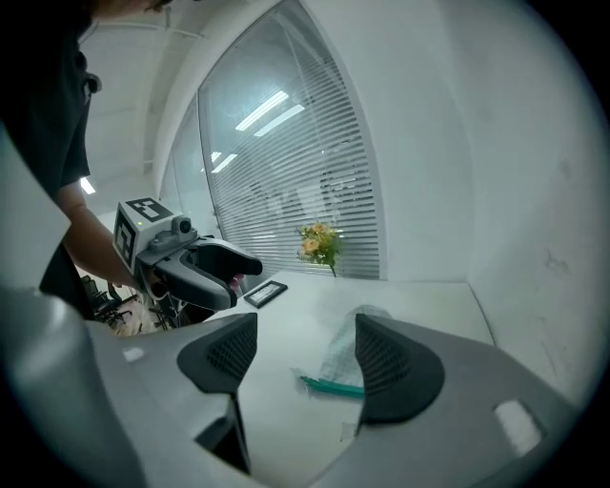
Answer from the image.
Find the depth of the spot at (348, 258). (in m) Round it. Roughly 0.57 m from the viewpoint.
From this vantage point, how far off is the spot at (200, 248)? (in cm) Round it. Estimated at 17 cm.
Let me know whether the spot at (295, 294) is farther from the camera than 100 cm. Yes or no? No.
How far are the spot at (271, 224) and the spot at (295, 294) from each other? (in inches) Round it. roughly 16 in
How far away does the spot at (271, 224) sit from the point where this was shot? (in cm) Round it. 75 cm, roughly.
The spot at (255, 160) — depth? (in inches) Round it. Roughly 26 in from the viewpoint.
